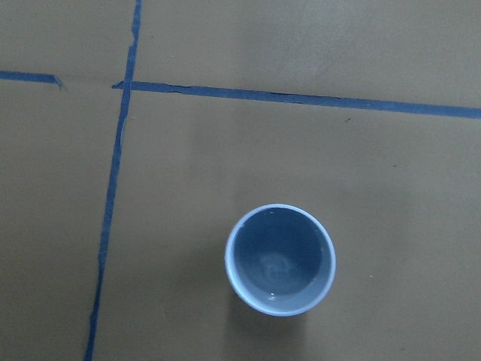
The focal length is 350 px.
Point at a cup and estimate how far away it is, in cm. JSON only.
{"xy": [279, 250], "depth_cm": 33.8}
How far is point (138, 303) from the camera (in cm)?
36.5
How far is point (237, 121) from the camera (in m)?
0.368
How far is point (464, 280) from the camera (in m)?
0.330
